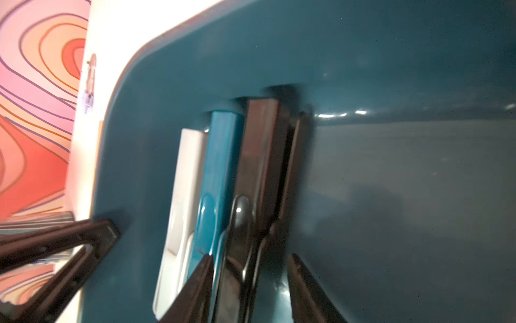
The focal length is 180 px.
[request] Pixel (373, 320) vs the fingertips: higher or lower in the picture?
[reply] Pixel (373, 320) is lower in the picture.
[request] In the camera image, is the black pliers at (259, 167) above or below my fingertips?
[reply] In the camera image, the black pliers at (259, 167) is above the fingertips.
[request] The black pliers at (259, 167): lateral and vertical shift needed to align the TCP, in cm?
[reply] The alignment correction needed for the black pliers at (259, 167) in the gripper frame is 0.4 centimetres right and 4.1 centimetres up.
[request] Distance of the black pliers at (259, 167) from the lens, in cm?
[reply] The black pliers at (259, 167) sit 9.8 centimetres from the camera.
